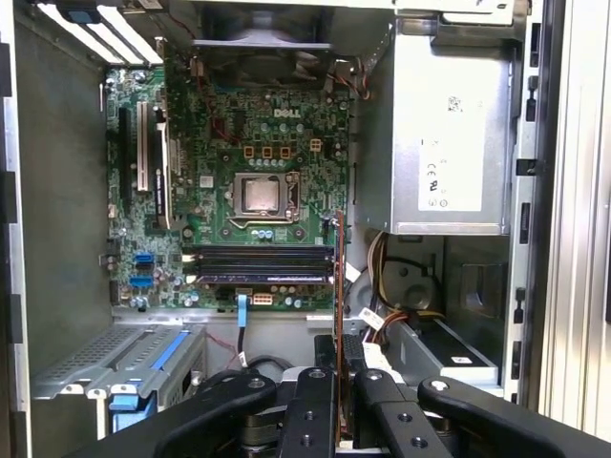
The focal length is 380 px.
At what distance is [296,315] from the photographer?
41.0cm

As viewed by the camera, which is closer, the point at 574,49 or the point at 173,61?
the point at 574,49

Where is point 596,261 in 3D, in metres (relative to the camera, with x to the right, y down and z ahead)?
(0.183, 0.018, 0.236)

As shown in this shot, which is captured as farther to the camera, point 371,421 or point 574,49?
point 574,49

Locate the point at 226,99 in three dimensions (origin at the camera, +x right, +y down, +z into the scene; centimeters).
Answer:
(-8.0, -13.5, 37.9)

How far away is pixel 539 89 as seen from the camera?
0.24 meters

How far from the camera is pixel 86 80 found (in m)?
0.35

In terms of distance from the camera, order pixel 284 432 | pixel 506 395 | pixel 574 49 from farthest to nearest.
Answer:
pixel 506 395 → pixel 574 49 → pixel 284 432

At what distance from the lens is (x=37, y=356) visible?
0.28 meters

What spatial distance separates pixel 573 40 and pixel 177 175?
30.0cm

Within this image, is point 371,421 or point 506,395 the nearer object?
point 371,421

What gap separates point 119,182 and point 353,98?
254 millimetres

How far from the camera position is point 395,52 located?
0.791 ft

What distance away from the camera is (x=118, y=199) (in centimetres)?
38.2

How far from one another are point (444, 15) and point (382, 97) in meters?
0.07

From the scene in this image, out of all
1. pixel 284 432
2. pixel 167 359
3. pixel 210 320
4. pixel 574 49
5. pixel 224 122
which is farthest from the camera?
pixel 210 320

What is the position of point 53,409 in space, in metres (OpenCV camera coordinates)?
(-0.172, 0.120, 0.254)

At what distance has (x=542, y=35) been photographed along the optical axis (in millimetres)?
234

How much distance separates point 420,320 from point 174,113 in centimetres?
29.3

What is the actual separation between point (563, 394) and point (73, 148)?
1.389 ft

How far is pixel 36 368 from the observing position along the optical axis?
27.5 cm

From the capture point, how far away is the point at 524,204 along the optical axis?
0.799ft

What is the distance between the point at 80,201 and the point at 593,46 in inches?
15.88
